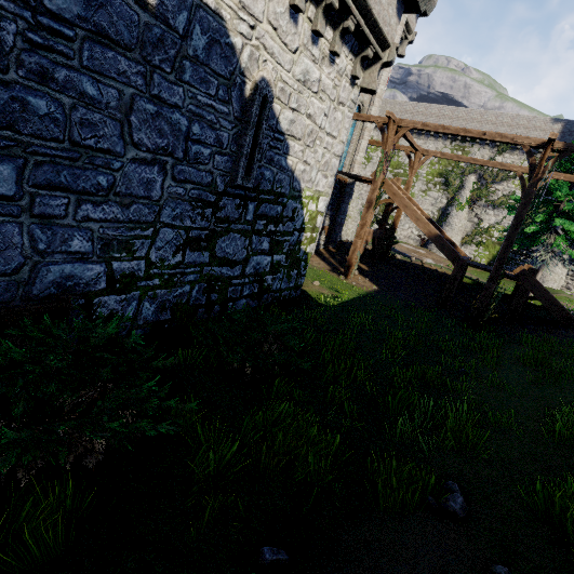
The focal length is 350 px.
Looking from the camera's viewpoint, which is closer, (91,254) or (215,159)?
(91,254)

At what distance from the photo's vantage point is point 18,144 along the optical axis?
13.9 feet

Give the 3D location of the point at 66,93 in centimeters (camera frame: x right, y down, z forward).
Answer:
(-290, -256, 444)

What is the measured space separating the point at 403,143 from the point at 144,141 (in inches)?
1682

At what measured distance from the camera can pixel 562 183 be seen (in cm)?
1822

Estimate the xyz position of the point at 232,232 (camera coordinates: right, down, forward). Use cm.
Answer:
(-130, -132, 826)

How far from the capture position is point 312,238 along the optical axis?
466 inches

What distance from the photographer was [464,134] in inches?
558

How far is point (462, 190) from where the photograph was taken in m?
38.6

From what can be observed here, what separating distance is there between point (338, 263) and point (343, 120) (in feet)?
33.9

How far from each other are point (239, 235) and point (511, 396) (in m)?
7.37

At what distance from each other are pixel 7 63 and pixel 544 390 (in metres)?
11.5

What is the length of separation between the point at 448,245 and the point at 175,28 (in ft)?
47.9

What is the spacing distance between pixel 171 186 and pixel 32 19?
9.37ft

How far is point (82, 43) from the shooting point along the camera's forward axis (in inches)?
172

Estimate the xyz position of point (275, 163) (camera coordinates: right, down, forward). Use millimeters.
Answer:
(-304, -3130, 8586)

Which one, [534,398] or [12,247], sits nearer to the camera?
[12,247]

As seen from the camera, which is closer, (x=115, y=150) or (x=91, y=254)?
(x=115, y=150)

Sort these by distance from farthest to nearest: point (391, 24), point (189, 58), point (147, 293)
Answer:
1. point (391, 24)
2. point (147, 293)
3. point (189, 58)

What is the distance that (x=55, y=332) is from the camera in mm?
4367

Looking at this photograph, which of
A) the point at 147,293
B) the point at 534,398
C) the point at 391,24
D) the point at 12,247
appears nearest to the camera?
the point at 12,247

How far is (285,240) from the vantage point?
34.2 ft

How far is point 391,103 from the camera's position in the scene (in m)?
41.5
